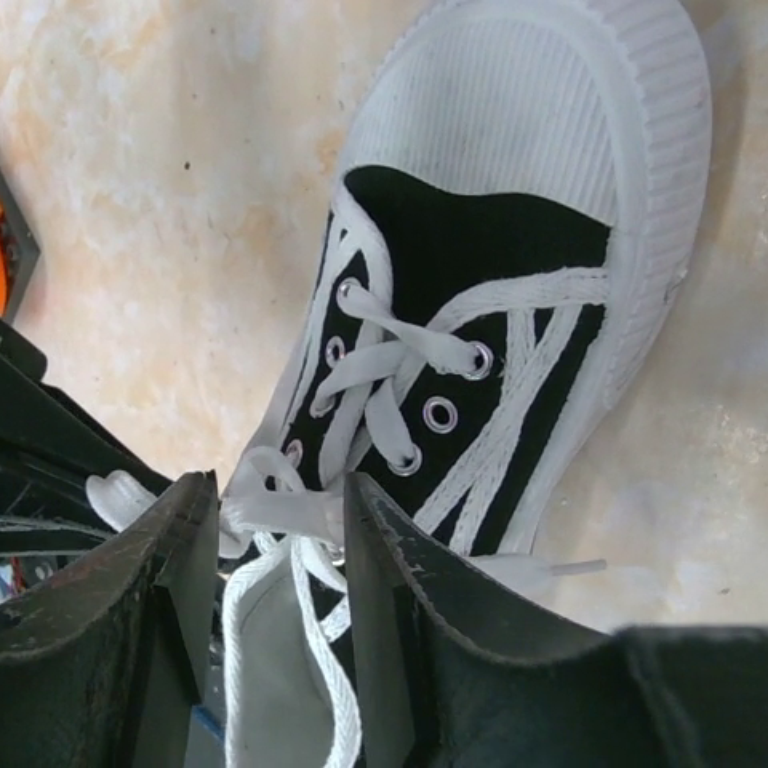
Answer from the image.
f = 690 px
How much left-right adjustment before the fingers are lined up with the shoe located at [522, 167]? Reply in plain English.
The off-center distance of the shoe located at [522, 167] from the gripper centerline is 51 millimetres to the right.
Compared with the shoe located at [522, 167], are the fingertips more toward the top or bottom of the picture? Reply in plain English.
The fingertips are closer to the bottom edge than the shoe located at [522, 167].
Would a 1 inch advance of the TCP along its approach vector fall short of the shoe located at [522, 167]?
yep
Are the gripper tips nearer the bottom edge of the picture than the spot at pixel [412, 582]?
Nope.
